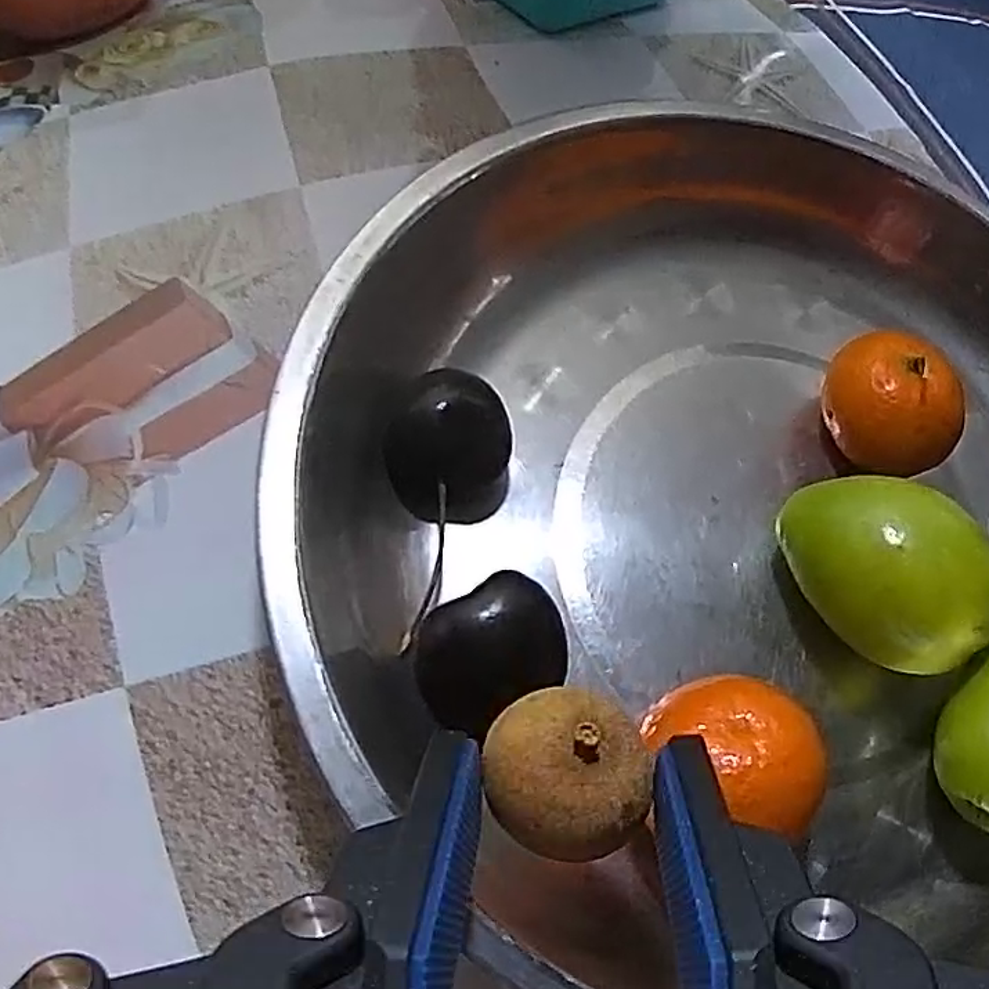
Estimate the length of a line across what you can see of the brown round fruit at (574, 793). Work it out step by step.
Actual span ≈ 2.6 cm
Edge pixels: (528, 694), (604, 856)
Span in pixels = √((604 - 528)² + (856 - 694)²) = 179 px
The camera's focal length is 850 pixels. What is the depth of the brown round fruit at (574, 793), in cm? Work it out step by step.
Distance from the camera = focal length · actual span / span in pixels = 850 · 2.6 / 179 = 12.3 cm
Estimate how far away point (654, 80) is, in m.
0.261
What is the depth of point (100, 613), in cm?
16.2
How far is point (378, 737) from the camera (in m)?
0.139
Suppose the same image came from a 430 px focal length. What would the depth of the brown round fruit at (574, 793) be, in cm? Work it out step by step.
Distance from the camera = focal length · actual span / span in pixels = 430 · 2.6 / 179 = 6.2 cm
